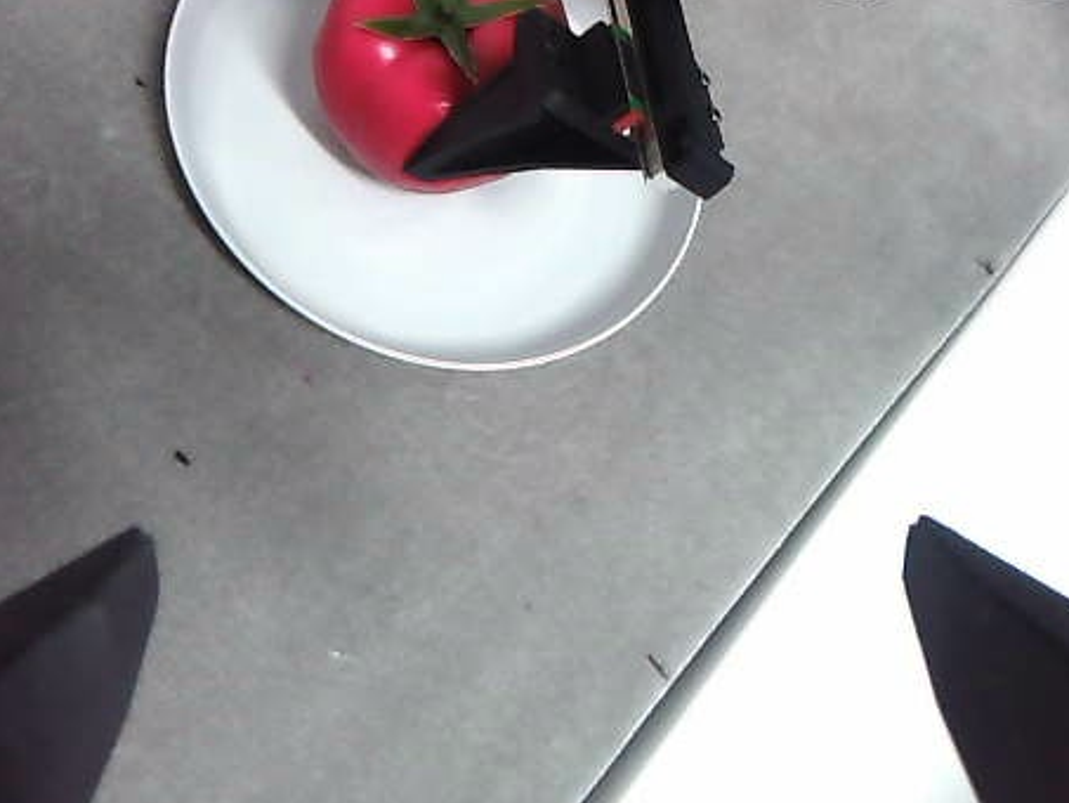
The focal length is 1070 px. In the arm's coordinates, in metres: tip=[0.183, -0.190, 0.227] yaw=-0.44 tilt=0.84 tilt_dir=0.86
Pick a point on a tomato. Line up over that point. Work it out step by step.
Tomato: pixel (388, 81)
Where the gripper would land: (331, 703)
Offset right in the picture ≈ -0.004 m
Offset up in the picture ≈ 0.161 m
Picture right, in the arm's axes = (cos(yaw), sin(yaw)) = (cos(-0.44), sin(-0.44)) = (0.905, -0.426)
Picture up, in the arm's axes = (-sin(yaw), cos(yaw)) = (0.426, 0.905)
Move = offset right × picture right + offset up × picture up = -0.004 × (0.905, -0.426) + 0.161 × (0.426, 0.905) = (0.065, 0.147) m
Goal = tip + move = (0.183, -0.190) + (0.065, 0.147) = (0.248, -0.043) m
Distance to move = √(0.065² + 0.147²) = 0.161 m
Lined up to begin with (within 0.02 m)? 0.161 ≥ 0.02, so no
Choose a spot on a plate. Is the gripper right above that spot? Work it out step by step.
Plate: pixel (425, 282)
Where the gripper would land: (331, 703)
Offset right in the picture ≈ 0.020 m
Offset up in the picture ≈ 0.129 m
Picture right, in the arm's axes = (cos(yaw), sin(yaw)) = (cos(-0.44), sin(-0.44)) = (0.905, -0.426)
Picture up, in the arm's axes = (-sin(yaw), cos(yaw)) = (0.426, 0.905)
Move = offset right × picture right + offset up × picture up = 0.020 × (0.905, -0.426) + 0.129 × (0.426, 0.905) = (0.073, 0.108) m
Goal = tip + move = (0.183, -0.190) + (0.073, 0.108) = (0.256, -0.082) m
Distance to move = √(0.073² + 0.108²) = 0.130 m
Lined up (within 0.02 m)? 0.130 ≥ 0.02, so no
